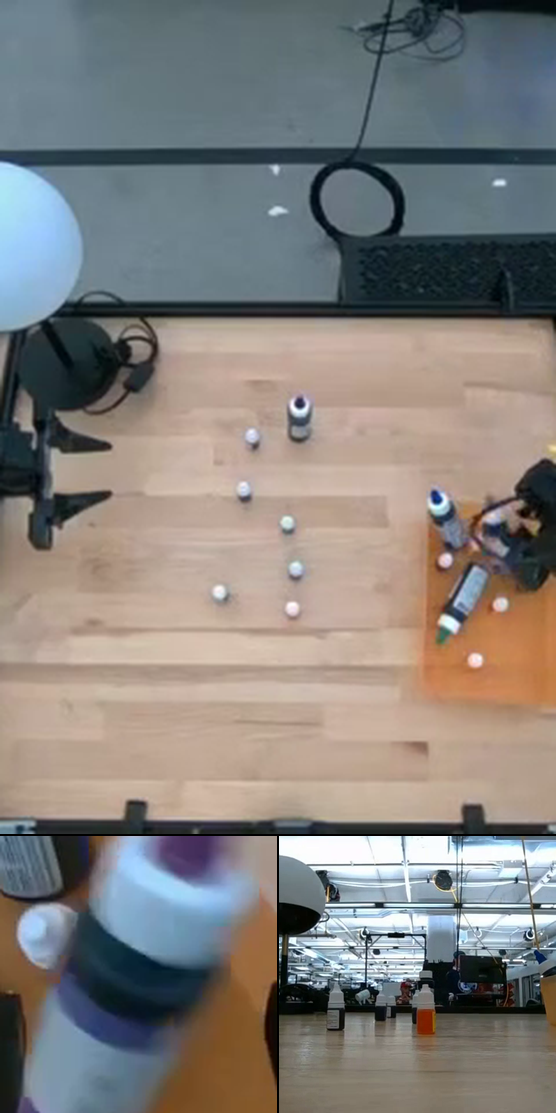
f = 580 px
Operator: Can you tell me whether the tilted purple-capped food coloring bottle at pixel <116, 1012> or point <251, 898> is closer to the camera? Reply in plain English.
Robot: It's the tilted purple-capped food coloring bottle at pixel <116, 1012>.
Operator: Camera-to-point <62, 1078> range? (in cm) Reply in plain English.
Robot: That's 13.3 centimetres.
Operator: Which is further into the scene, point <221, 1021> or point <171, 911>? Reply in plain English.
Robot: Point <221, 1021> is deeper.
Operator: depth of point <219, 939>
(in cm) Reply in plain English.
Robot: Roughly 11.3 centimetres.
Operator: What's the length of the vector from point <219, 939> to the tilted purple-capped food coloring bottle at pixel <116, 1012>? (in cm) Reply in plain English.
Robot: Straight line: 2.5 centimetres.
